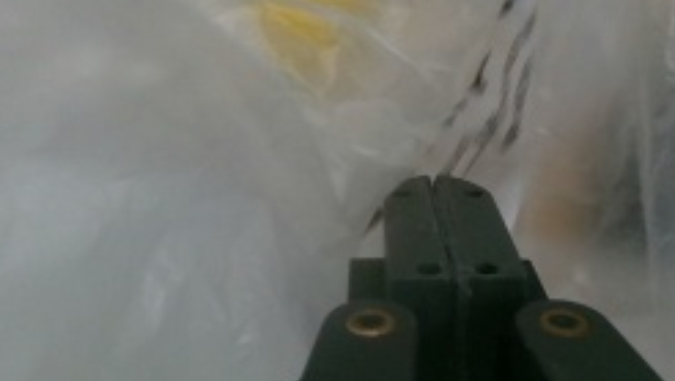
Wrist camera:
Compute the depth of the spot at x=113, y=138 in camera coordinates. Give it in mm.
180
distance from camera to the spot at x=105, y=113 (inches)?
7.1
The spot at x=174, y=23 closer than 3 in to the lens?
no
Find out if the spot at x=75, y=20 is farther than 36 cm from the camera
no
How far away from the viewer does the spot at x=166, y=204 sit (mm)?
177
